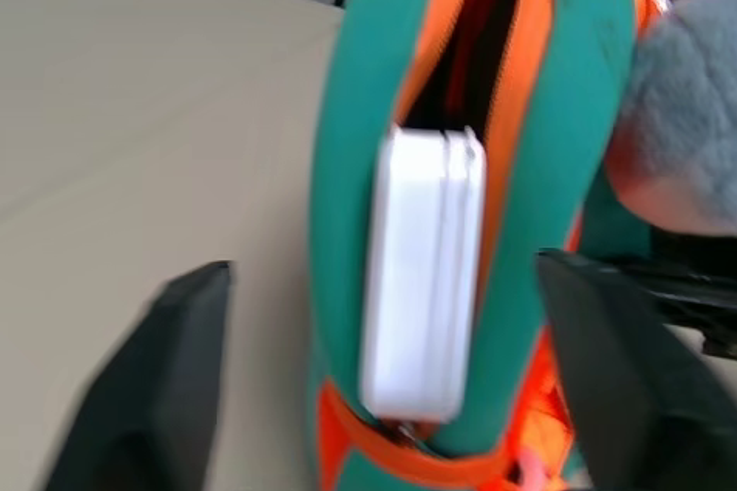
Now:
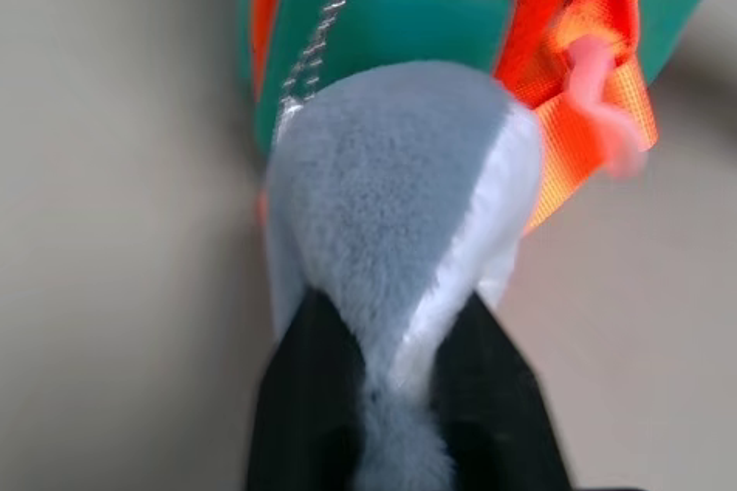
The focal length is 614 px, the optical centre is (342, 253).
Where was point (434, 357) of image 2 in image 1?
out of view
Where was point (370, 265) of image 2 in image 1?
out of view
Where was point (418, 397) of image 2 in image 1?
out of view
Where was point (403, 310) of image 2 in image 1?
out of view
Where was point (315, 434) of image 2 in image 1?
out of view
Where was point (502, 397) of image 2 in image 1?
on the gripper
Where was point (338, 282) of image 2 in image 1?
out of view
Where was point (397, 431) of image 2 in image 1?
out of view
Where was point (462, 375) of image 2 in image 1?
on the gripper
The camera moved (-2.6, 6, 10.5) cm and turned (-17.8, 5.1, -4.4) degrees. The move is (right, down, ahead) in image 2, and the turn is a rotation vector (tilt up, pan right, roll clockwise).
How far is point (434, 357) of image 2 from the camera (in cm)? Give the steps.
In image 1: out of view, so can't triangulate
Depth ≈ 9.3 cm
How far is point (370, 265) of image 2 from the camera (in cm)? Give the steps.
In image 1: out of view, so can't triangulate
Depth ≈ 10.2 cm
